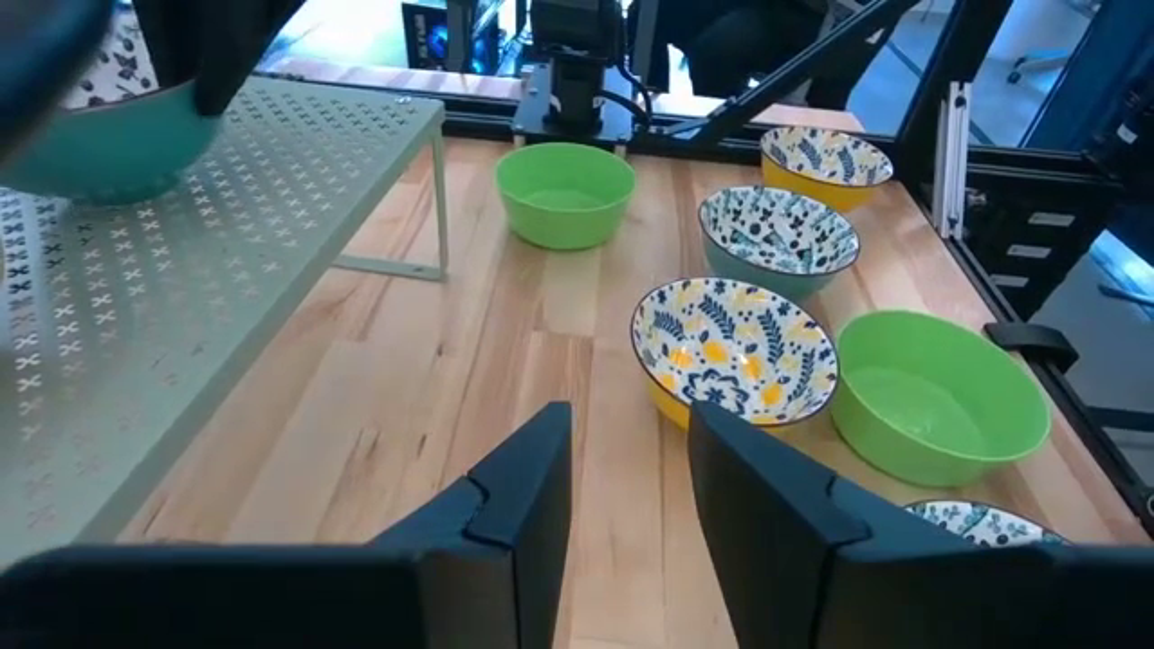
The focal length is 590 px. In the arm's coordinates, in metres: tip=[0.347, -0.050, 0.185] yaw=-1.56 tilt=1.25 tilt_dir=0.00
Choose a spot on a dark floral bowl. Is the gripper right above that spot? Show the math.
Dark floral bowl: pixel (779, 231)
Spot straight below the gripper: below the image
Error right in the image ≈ 0.158 m
Error up in the image ≈ 0.359 m
Image right, in the arm's axes = (cos(yaw), sin(yaw)) = (cos(-1.56), sin(-1.56)) = (0.011, -1.000)
Image up, in the arm's axes = (-sin(yaw), cos(yaw)) = (1.000, 0.011)
Move = error right · image right + error up · image up = 0.158 · (0.011, -1.000) + 0.359 · (1.000, 0.011) = (0.361, -0.154) m
Goal = tip + move = (0.347, -0.050) + (0.361, -0.154) = (0.708, -0.204) m
Length of the move = √(0.361² + (-0.154)²) = 0.392 m
Lined up (within 0.02 m)? 0.392 ≥ 0.02, so no
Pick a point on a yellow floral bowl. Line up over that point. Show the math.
Yellow floral bowl: pixel (734, 348)
Spot straight below the gripper: below the image
Error right in the image ≈ 0.096 m
Error up in the image ≈ 0.226 m
Image right, in the arm's axes = (cos(yaw), sin(yaw)) = (cos(-1.56), sin(-1.56)) = (0.011, -1.000)
Image up, in the arm's axes = (-sin(yaw), cos(yaw)) = (1.000, 0.011)
Move = error right · image right + error up · image up = 0.096 · (0.011, -1.000) + 0.226 · (1.000, 0.011) = (0.227, -0.094) m
Goal = tip + move = (0.347, -0.050) + (0.227, -0.094) = (0.574, -0.144) m
Length of the move = √(0.227² + (-0.094)²) = 0.246 m
Lined up before the move (within 0.02 m)? 0.246 ≥ 0.02, so no
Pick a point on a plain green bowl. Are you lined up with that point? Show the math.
Plain green bowl: pixel (938, 397)
Spot straight below the gripper: below the image
Error right in the image ≈ 0.234 m
Error up in the image ≈ 0.204 m
Image right, in the arm's axes = (cos(yaw), sin(yaw)) = (cos(-1.56), sin(-1.56)) = (0.011, -1.000)
Image up, in the arm's axes = (-sin(yaw), cos(yaw)) = (1.000, 0.011)
Move = error right · image right + error up · image up = 0.234 · (0.011, -1.000) + 0.204 · (1.000, 0.011) = (0.207, -0.232) m
Goal = tip + move = (0.347, -0.050) + (0.207, -0.232) = (0.554, -0.282) m
Length of the move = √(0.207² + (-0.232)²) = 0.311 m
Lined up (within 0.02 m)? 0.311 ≥ 0.02, so no
